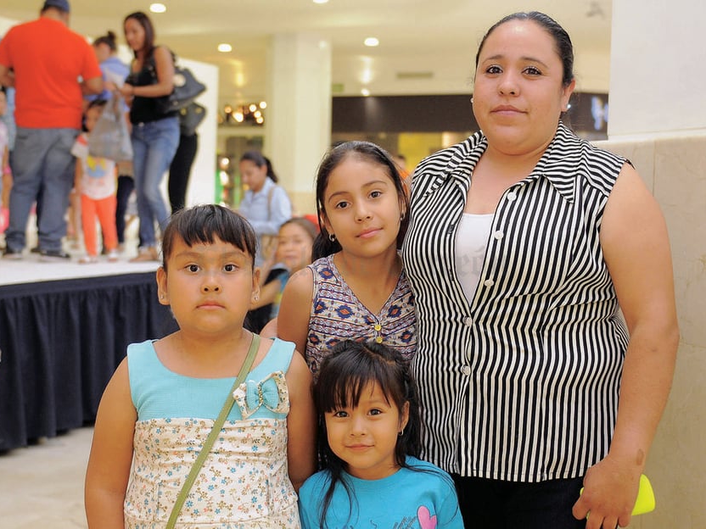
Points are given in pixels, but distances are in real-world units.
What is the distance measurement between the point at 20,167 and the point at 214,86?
5757mm

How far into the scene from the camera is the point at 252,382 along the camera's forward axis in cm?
141

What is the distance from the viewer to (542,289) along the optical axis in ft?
4.42

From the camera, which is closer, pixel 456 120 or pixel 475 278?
pixel 475 278

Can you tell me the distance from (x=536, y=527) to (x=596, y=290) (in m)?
0.45

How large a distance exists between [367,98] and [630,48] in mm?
13737

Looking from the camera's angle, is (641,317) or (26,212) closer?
(641,317)

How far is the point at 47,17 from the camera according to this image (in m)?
4.74

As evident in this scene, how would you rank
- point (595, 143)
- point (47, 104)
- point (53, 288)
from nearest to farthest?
point (595, 143), point (53, 288), point (47, 104)

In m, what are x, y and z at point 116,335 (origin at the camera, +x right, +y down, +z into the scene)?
(-1.28, 0.38, 4.20)

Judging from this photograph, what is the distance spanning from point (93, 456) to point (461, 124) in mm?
14423

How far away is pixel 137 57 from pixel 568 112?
403 cm

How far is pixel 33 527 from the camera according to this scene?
9.61ft

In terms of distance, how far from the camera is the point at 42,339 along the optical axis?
3.69 metres

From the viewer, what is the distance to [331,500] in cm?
147

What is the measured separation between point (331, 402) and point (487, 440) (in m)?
0.30

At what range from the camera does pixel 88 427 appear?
4239mm

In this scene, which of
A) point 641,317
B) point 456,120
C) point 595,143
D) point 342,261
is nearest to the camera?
point 641,317

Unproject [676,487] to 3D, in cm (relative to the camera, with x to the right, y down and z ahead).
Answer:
(76, 52, 182)

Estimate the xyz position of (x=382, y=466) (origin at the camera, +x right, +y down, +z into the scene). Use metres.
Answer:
(0.06, 0.39, 1.51)

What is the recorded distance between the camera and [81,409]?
3966 mm

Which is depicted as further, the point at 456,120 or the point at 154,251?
the point at 456,120

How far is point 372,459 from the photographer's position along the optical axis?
4.81ft
